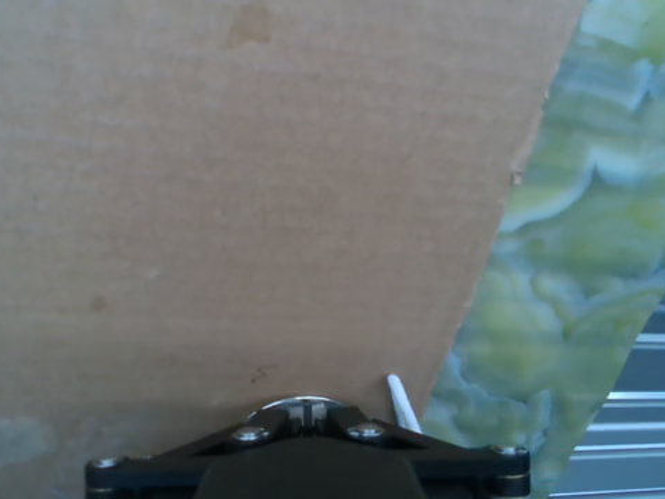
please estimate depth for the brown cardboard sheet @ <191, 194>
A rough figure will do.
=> Close to 20 cm.
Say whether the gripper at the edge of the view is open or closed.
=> It looks open.
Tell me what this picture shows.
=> A black robotic gripper is seen over a brown cardboard sheet next to a green marbled surface, with a thin white object partly hidden behind the gripper.
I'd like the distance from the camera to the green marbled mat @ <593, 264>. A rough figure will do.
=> About 27 cm.
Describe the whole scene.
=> A large sheet of brown cardboard with a few stains fills most of the view, beside a green and white marbled surface on the right. Dark grey ridged metal shows at the lower right. A black gripper with silver screws reaches in from the bottom, with a round, shiny rim and a thin white pointed object partly visible behind it.
